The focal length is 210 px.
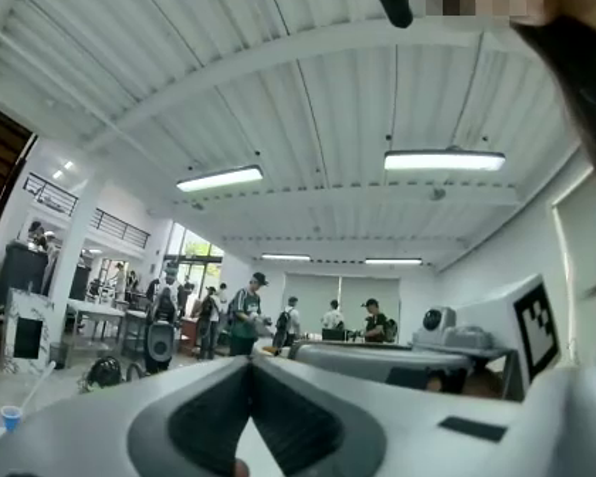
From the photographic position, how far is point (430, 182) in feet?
8.521

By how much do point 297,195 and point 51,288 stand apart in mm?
3468

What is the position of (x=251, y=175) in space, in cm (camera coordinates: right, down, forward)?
(-47.2, -67.7, 218.2)

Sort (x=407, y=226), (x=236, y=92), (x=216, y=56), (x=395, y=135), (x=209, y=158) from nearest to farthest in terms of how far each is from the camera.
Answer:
1. (x=216, y=56)
2. (x=236, y=92)
3. (x=395, y=135)
4. (x=209, y=158)
5. (x=407, y=226)

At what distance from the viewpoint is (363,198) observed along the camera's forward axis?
2.881 m

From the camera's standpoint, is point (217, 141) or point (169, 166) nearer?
point (217, 141)

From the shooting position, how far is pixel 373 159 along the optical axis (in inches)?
92.89

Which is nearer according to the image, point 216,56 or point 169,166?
point 216,56

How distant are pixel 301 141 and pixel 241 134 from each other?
62.6 cm

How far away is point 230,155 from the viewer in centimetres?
237.9

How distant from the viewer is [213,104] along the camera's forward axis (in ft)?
5.571

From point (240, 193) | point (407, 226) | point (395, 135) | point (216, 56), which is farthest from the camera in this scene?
point (407, 226)

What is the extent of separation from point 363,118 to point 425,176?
1198 mm

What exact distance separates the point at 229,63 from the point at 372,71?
1064 millimetres

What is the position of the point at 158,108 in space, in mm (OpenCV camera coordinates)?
(-1170, -1192, 1468)

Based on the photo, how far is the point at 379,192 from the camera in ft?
9.091

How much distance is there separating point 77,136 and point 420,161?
3.879 metres

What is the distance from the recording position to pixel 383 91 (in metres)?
1.572

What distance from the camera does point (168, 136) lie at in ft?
6.646

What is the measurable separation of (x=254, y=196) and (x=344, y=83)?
2.014 m

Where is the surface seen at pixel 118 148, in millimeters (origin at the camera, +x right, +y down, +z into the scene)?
(-2296, -1265, 2082)

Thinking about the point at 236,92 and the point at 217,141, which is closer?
the point at 236,92

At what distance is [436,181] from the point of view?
2562mm
